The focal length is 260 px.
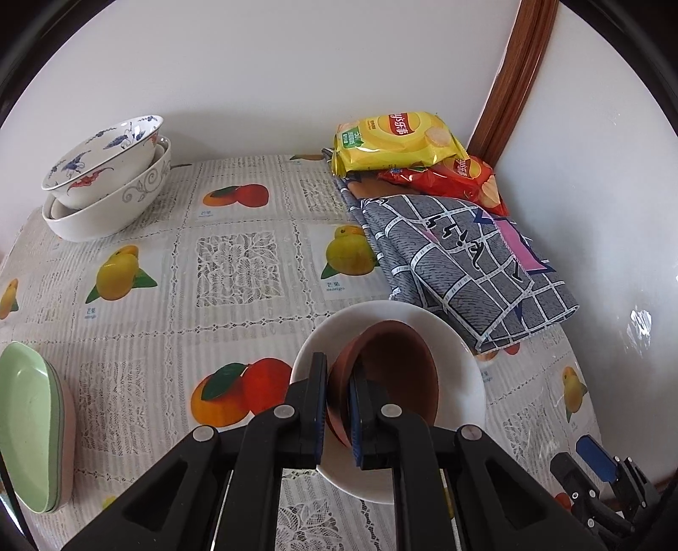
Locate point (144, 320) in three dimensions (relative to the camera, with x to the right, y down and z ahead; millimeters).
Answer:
(-167, 22, 183)

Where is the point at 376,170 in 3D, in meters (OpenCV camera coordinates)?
(0.061, -0.184, 0.352)

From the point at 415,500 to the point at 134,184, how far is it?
30.6 centimetres

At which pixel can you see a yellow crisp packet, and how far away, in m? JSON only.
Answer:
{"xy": [393, 140], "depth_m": 0.299}

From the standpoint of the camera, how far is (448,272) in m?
0.197

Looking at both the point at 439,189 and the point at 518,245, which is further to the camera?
the point at 439,189

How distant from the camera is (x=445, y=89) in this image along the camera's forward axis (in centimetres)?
35.1

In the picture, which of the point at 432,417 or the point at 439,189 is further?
the point at 439,189

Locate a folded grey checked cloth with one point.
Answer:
(466,263)

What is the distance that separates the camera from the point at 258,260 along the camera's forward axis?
24.2 centimetres

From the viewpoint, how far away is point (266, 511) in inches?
1.55

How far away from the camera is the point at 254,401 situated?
17.0 cm

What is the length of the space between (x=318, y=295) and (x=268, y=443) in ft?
0.581

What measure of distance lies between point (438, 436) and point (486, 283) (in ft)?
0.732

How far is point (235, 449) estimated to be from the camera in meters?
0.063

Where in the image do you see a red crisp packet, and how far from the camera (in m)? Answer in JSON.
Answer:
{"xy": [462, 178], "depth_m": 0.324}

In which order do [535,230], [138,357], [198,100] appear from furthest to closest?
[535,230]
[198,100]
[138,357]

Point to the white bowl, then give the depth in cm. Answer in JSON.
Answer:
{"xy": [462, 382], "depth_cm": 15.3}

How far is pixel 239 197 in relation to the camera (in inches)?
11.61

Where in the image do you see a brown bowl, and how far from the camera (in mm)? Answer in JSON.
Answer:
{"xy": [398, 373], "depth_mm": 126}

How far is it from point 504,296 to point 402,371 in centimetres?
19.4

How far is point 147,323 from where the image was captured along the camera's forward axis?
0.598 feet
